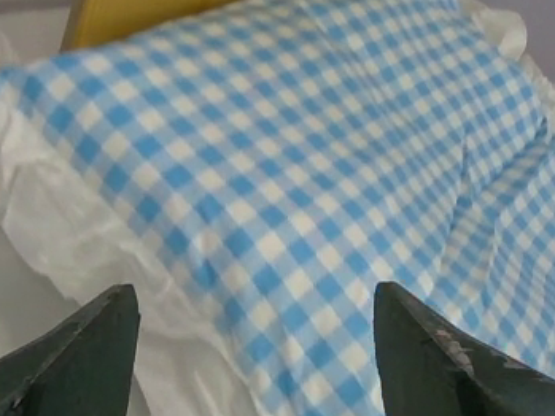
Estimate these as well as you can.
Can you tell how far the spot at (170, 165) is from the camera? 0.259 meters.
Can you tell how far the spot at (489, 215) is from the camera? 0.385 meters.
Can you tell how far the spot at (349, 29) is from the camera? 0.404 meters.
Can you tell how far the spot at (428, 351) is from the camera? 0.100 meters.
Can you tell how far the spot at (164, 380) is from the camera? 0.270 meters.
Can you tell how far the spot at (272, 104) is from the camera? 0.314 meters.
